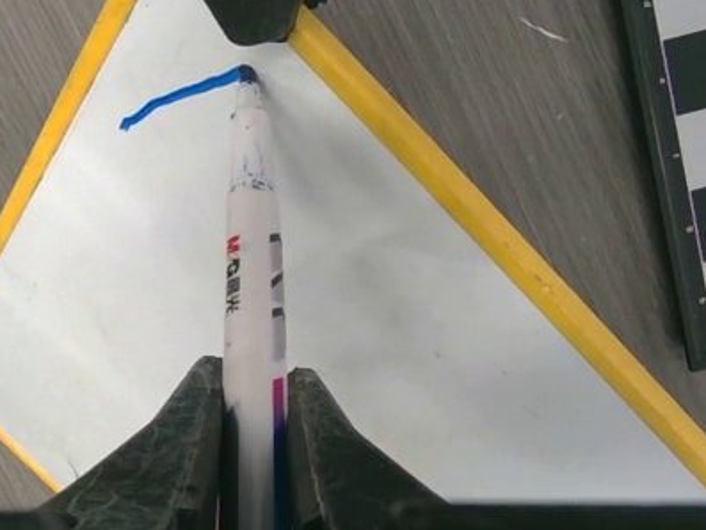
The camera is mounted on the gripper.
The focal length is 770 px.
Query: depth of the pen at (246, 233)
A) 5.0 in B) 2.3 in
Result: A
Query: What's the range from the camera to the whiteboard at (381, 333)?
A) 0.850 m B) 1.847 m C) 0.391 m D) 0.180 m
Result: D
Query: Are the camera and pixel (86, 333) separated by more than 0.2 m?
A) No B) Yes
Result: B
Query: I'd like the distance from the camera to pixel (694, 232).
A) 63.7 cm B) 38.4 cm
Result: B
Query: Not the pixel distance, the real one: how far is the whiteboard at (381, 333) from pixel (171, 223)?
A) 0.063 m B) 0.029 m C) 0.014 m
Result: A
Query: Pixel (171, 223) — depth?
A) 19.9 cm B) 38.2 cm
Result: A
